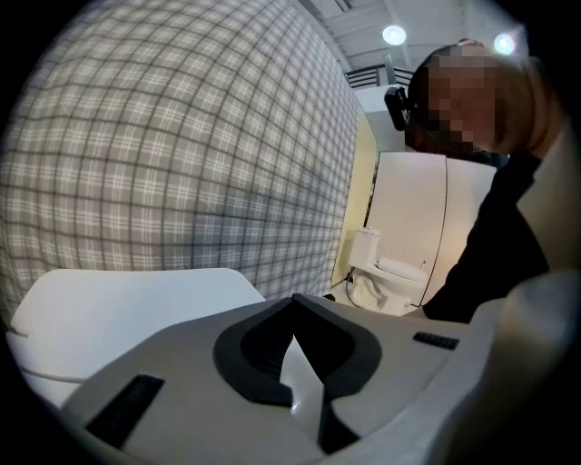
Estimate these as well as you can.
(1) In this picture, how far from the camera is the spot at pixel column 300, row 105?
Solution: Around 45.0 cm.
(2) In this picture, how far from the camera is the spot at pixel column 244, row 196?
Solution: Around 39.0 cm.
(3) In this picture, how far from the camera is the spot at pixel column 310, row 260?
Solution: Around 79.3 cm.
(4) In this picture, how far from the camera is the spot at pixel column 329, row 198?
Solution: Around 78.7 cm.
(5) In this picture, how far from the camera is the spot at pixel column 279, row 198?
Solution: Around 49.7 cm.
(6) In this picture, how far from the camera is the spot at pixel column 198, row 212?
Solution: Around 30.1 cm.
